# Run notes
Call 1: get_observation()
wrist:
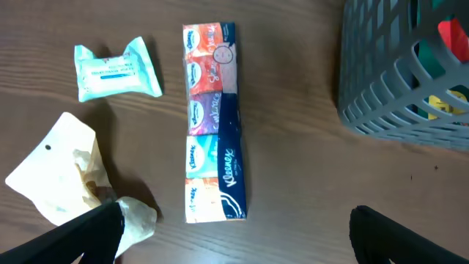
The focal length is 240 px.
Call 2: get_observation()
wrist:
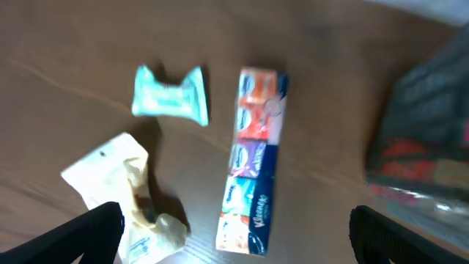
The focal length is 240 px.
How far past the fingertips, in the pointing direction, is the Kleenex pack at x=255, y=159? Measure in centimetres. 21.6
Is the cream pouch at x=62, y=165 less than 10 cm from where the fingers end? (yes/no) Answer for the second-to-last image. No
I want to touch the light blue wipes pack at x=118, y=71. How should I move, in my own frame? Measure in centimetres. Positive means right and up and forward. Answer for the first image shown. -16.4, 0.4, 26.5
